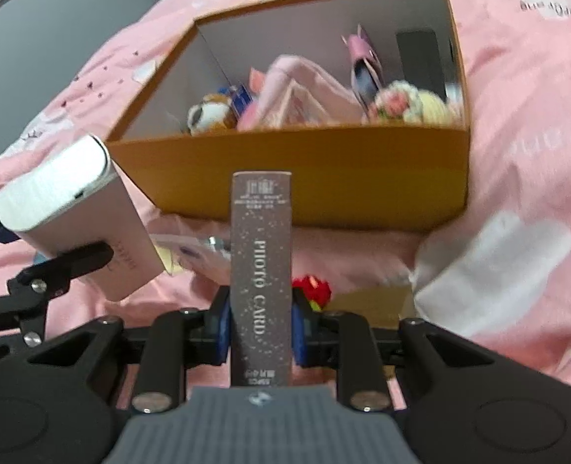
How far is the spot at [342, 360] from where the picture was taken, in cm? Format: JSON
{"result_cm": 7.5}
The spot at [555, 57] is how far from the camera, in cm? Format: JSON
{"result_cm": 25.8}
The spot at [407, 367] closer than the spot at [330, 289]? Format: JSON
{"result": true}
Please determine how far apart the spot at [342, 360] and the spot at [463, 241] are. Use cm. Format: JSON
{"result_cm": 20.6}
